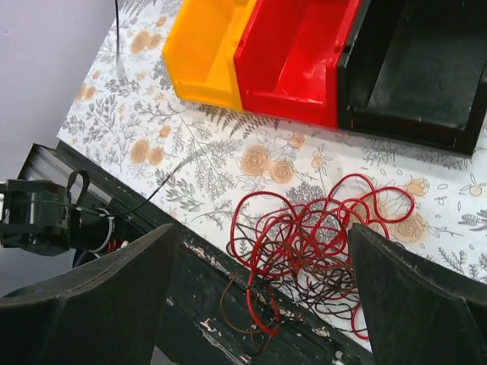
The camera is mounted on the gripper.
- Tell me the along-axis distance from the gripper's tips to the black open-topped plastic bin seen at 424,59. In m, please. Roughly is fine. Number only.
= 0.23
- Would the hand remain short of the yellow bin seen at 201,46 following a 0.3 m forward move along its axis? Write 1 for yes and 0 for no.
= 1
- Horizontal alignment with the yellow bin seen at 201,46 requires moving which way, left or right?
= left
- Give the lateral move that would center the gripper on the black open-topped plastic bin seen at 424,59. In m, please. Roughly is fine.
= 0.16 to the right
